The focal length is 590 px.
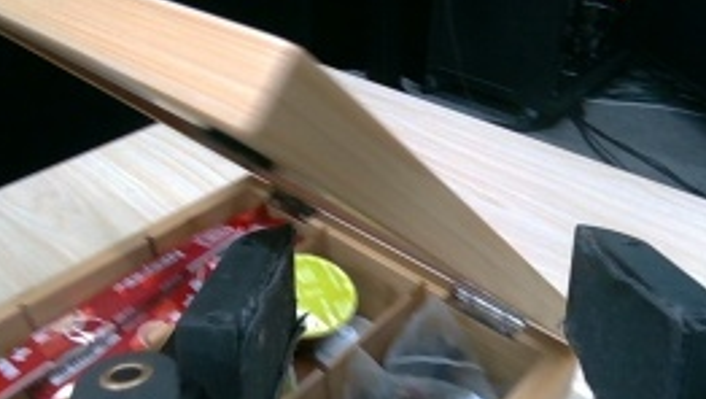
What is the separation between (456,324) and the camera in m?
0.261

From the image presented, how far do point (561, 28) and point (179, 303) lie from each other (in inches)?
64.39

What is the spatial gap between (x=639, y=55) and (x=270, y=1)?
1336 millimetres

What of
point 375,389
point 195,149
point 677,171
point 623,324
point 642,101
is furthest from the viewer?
point 642,101

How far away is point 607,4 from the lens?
1.926 meters

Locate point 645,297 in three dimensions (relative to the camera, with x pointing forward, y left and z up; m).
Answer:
(0.073, -0.038, -0.013)

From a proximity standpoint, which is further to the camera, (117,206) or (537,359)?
(117,206)

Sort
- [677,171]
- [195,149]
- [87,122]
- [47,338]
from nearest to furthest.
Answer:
[47,338], [195,149], [87,122], [677,171]

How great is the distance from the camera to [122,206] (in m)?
0.487

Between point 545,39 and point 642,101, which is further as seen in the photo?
point 642,101

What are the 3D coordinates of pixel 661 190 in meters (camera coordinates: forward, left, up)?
(0.479, -0.259, 0.008)

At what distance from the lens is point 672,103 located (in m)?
2.004

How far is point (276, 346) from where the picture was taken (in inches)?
3.18

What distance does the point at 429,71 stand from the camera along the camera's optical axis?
196.0 cm

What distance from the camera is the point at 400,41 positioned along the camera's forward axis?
70.43 inches

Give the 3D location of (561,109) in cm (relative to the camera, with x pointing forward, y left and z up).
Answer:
(181.8, -65.5, 28.2)

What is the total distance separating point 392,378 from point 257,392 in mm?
173

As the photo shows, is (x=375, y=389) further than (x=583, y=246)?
Yes

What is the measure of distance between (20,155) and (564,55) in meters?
1.476

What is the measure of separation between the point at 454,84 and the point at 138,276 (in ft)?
5.783

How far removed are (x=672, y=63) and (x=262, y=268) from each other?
2128 mm

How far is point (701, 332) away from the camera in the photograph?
0.064 m

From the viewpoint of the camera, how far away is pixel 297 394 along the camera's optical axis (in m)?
0.239
